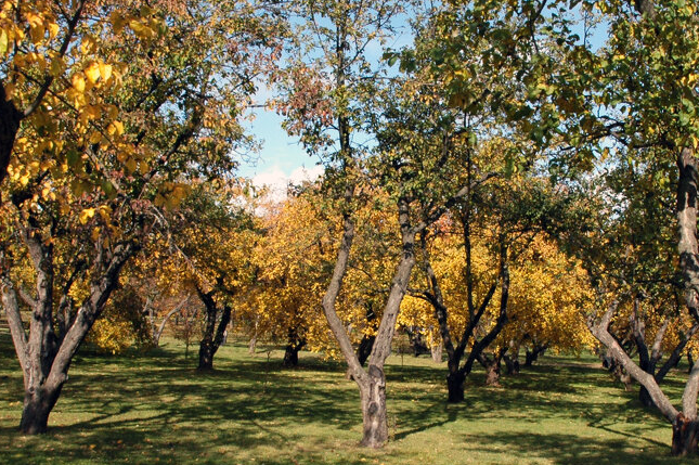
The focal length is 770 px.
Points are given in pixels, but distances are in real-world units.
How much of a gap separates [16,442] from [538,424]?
13.3m

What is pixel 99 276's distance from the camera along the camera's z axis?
51.0 ft

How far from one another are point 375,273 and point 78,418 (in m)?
15.1

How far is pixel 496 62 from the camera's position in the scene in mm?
7154

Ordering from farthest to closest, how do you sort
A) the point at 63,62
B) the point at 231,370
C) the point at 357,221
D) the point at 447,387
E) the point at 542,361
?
the point at 542,361 > the point at 231,370 > the point at 447,387 > the point at 357,221 > the point at 63,62

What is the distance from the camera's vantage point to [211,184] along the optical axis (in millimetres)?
17258

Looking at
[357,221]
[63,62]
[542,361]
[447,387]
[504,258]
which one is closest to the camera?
[63,62]

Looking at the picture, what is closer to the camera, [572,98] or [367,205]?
[572,98]

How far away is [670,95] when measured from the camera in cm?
694

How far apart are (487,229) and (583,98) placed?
1853 centimetres

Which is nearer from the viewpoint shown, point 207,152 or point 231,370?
point 207,152

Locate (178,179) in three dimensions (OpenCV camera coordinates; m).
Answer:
(-3.60, -1.10, 16.64)

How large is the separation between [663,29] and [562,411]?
1976cm

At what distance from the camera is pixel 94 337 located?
35041 mm

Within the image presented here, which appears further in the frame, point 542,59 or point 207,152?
point 207,152

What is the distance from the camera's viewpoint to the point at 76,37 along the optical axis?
7.47 metres

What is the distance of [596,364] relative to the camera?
61741mm

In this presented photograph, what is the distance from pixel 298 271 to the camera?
31.6 meters

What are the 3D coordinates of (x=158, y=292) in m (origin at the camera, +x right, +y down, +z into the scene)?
(-8.73, 2.79, 35.95)

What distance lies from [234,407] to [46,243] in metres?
8.53

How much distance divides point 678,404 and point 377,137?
16.6 meters

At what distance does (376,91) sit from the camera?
17.0m

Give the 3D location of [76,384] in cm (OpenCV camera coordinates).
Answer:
(-937, 527, 2691)
